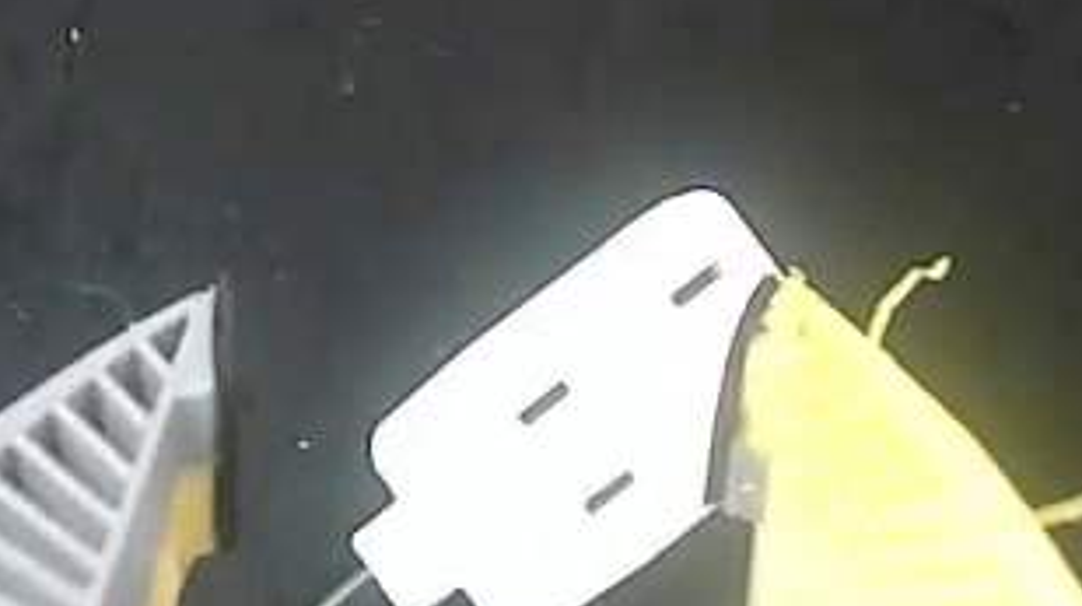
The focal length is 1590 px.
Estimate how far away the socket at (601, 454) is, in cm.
17.9
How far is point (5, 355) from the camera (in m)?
0.190
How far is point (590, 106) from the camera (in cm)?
20.6
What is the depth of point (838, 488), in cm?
10.0
